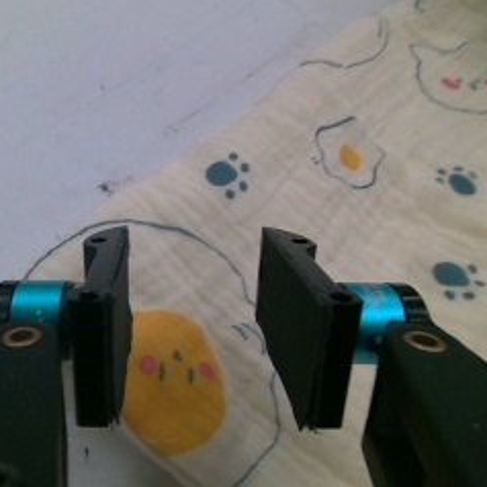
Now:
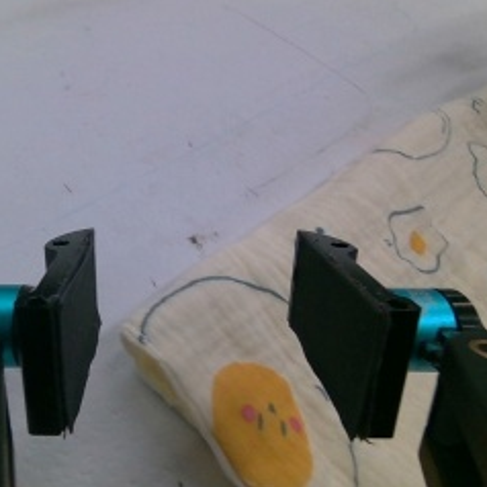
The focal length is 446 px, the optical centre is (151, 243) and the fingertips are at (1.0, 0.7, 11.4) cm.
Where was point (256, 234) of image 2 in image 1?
[166, 170]
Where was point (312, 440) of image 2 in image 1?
[227, 385]
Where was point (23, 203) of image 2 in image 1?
out of view
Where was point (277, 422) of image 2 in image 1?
[183, 370]
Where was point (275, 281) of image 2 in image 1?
[182, 217]
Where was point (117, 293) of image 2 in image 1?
[18, 254]
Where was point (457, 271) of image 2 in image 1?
[396, 182]
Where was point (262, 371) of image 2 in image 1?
[170, 317]
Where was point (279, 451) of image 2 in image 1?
[183, 401]
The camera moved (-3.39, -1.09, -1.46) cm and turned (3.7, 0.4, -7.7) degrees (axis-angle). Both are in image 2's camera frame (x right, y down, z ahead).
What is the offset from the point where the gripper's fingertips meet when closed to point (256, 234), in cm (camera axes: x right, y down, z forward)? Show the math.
In image 1: (166, 170)
Lens distortion: small
Corrected for the turn = (166, 170) rotated by (-3.7, -0.4, 7.7) degrees = (170, 202)
Parallax in x = 170 − 256 = -86 px
Pixels from centre = 170 − 151 = 19 px
Depth = (focal length × move right − pixels from centre × move ahead) / parallax = (446 × (-3.39) − 19 × (-1.46)) / (-86) = (-1511.94 − (-27.74)) / (-86) = -1484.2 / (-86) = 17.3 cm
Right of the camera = (x − centre x) × depth / focal length = (256 − 151) × 17.3 / 446 = 4.1 cm
Down from the camera = (y − centre y) × depth / focal length = (234 − 243) × 17.3 / 446 = -0.3 cm
From the fingertips = (right, down, depth) − fingertips = (4.1, -0.3, 17.3) − (1.0, 0.7, 11.4) = (3.1, -1.0, 5.9) cm
Is that point where the fingertips would close? no
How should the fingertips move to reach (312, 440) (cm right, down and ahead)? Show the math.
In image 1: (227, 385)
Lens distortion: small
Corrected for the turn = (227, 385) rotated by (-3.7, -0.4, 7.7) degrees = (203, 426)
Parallax in x = 203 − 312 = -109 px
Pixels from centre = 203 − 151 = 52 px
Depth = (focal length × move right − pixels from centre × move ahead) / parallax = (446 × (-3.39) − 52 × (-1.46)) / (-109) = (-1511.94 − (-75.92)) / (-109) = -1436.02 / (-109) = 13.2 cm
Right of the camera = (x − centre x) × depth / focal length = (312 − 151) × 13.2 / 446 = 4.8 cm
Down from the camera = (y − centre y) × depth / focal length = (440 − 243) × 13.2 / 446 = 5.8 cm
From the fingertips = (right, down, depth) − fingertips = (4.8, 5.8, 13.2) − (1.0, 0.7, 11.4) = (3.8, 5.1, 1.8) cm
Is that point where the fingertips would close? no
